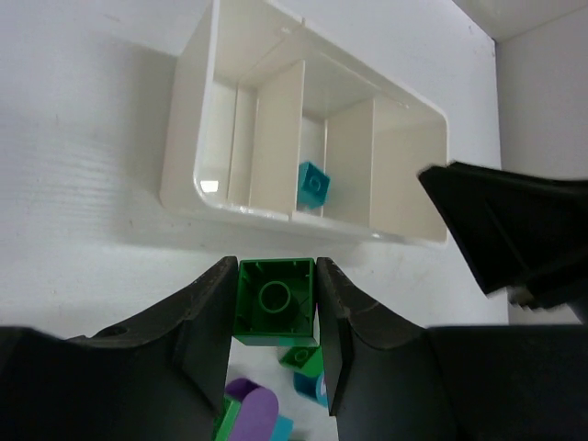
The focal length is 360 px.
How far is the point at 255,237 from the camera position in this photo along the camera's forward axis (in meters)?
0.32

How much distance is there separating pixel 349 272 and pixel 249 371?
15.1 centimetres

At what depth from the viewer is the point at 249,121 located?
0.32 metres

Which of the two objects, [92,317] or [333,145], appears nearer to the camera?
[92,317]

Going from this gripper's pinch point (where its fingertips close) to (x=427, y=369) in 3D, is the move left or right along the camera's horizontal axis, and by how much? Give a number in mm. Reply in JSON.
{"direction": "right", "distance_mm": 21}

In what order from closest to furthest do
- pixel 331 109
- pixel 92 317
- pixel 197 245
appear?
pixel 92 317 < pixel 197 245 < pixel 331 109

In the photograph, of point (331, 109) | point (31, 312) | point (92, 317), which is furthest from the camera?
point (331, 109)

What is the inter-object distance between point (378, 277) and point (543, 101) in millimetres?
555

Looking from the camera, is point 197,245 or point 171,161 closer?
point 171,161

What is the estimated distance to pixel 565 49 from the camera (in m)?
0.67

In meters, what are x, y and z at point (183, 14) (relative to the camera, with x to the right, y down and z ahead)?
(-0.091, -0.171, 0.288)

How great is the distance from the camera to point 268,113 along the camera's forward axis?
0.995ft

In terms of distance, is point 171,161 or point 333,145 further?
point 333,145

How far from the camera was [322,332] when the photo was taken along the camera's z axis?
0.420 ft

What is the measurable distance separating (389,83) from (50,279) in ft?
0.96

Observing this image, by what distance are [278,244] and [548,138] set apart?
633mm

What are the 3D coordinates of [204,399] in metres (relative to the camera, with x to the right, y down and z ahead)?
(-0.022, 0.042, 0.087)

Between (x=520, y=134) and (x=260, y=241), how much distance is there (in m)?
0.66

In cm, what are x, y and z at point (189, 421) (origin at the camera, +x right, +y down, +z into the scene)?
(-2.3, 4.2, 7.6)

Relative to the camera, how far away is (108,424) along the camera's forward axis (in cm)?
4.8

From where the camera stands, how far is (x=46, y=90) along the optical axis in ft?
0.74

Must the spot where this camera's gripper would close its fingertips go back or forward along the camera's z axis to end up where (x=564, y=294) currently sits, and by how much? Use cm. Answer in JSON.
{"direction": "forward", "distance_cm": 3.5}

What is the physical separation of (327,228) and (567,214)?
0.14 meters

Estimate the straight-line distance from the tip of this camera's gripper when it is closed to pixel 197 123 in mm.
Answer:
99

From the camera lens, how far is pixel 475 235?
202mm

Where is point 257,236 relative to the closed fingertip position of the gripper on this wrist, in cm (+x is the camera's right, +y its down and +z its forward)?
(-2.8, -0.7, 17.2)

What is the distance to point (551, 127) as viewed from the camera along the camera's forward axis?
0.68 meters
